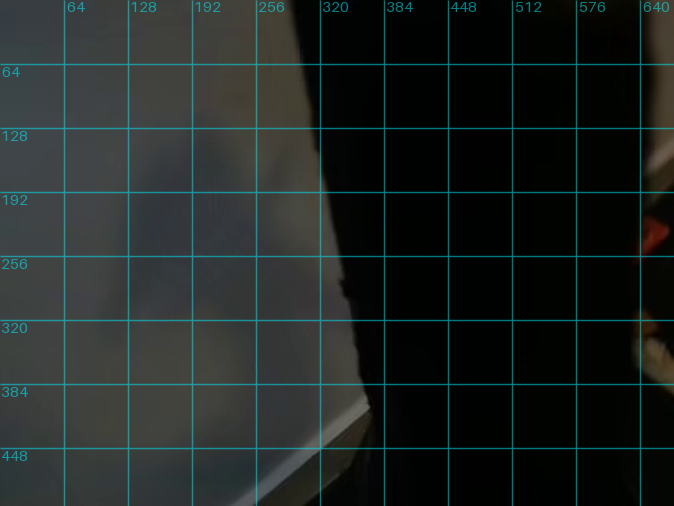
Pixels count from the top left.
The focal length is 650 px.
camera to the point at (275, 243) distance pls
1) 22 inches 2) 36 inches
1
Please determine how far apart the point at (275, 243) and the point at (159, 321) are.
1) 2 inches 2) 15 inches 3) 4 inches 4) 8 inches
3
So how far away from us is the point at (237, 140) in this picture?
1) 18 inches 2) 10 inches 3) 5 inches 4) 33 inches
1
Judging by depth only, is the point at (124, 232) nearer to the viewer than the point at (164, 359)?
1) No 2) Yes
2
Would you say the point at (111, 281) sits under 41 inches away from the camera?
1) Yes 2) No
1
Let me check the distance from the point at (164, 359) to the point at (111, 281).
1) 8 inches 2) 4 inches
2
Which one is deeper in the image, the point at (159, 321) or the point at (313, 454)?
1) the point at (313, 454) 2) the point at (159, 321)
1
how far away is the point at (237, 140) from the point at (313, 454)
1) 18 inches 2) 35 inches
1
